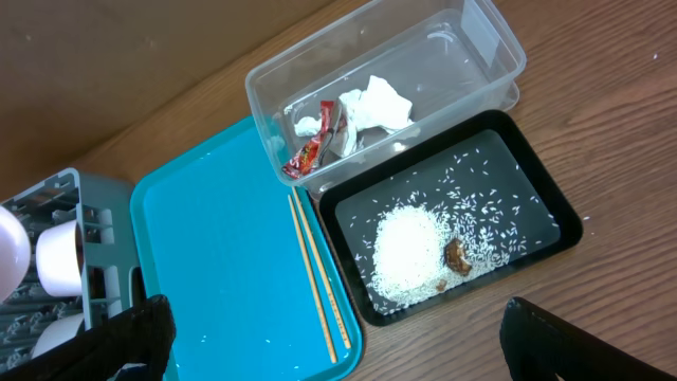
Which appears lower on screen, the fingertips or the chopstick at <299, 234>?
the fingertips

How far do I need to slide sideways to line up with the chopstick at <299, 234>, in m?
0.054 to the left

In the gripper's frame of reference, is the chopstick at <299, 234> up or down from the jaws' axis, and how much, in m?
0.197 down

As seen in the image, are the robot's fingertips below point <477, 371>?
no

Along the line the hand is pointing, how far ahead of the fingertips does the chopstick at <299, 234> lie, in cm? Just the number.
35.6

